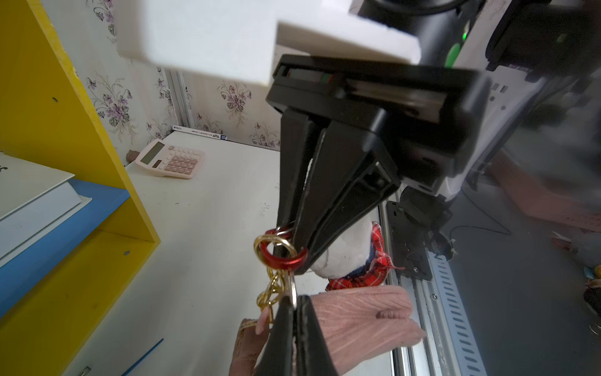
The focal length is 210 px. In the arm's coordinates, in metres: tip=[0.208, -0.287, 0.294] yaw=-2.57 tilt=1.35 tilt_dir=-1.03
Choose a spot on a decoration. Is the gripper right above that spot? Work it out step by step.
Decoration: pixel (345, 257)
Going straight down, the gripper lands: below the image
Error right in the image ≈ 0.032 m
Error up in the image ≈ 0.034 m
Image right, in the arm's axes = (cos(yaw), sin(yaw)) = (cos(-2.57), sin(-2.57)) = (-0.841, -0.541)
Image up, in the arm's axes = (-sin(yaw), cos(yaw)) = (0.541, -0.841)
Move = error right * image right + error up * image up = 0.032 * (-0.841, -0.541) + 0.034 * (0.541, -0.841) = (-0.009, -0.046) m
Goal = tip + move = (0.208, -0.287) + (-0.009, -0.046) = (0.199, -0.333) m
Length of the move = sqrt((-0.009)^2 + (-0.046)^2) = 0.047 m
Lined up (within 0.02 m)? 0.047 >= 0.02, so no
